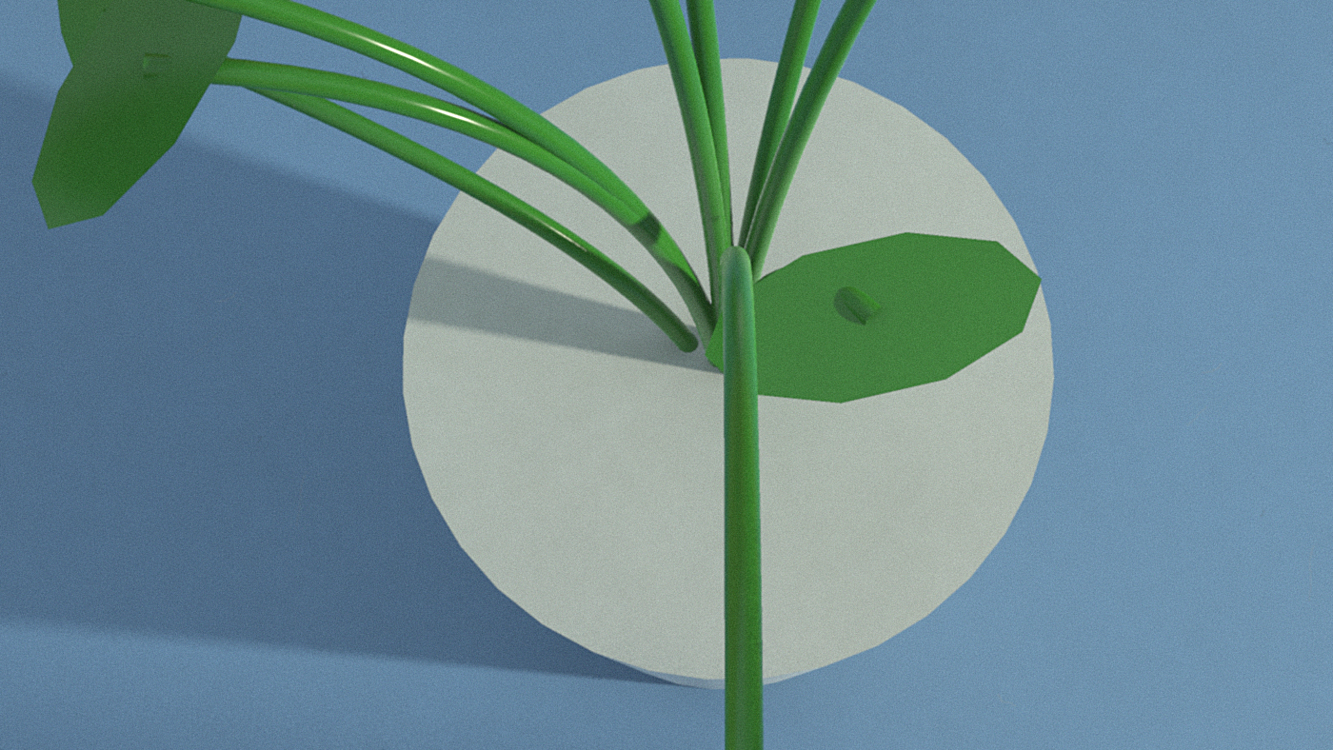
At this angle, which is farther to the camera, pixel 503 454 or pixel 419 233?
pixel 419 233

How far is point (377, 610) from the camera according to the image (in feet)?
1.988

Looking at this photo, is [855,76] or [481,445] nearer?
[481,445]

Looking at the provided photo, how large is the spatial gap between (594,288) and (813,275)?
10.0 cm

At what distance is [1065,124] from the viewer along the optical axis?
0.638 m

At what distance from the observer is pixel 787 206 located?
0.516 m

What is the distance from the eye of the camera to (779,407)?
50.4 centimetres

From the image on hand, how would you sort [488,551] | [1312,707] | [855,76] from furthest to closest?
[855,76]
[1312,707]
[488,551]

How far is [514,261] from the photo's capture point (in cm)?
51.3

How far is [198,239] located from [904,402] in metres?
0.204

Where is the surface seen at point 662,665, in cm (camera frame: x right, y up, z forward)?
(-0.1, -5.3, 49.0)

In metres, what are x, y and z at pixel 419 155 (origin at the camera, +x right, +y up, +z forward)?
(-0.043, 0.038, 0.466)

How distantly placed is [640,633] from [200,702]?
0.489 ft

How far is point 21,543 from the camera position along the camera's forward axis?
611mm

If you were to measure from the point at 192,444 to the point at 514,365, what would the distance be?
138 millimetres

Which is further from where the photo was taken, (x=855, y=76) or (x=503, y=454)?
(x=855, y=76)

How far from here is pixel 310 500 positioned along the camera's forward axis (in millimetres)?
614

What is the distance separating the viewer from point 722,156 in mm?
421

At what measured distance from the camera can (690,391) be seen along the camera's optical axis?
0.505 m

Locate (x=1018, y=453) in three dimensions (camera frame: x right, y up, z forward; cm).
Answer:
(6.5, -1.5, 50.1)

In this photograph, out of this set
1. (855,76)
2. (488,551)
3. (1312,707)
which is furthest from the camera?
(855,76)

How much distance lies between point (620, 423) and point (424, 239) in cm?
14.3

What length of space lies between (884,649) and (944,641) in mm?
14
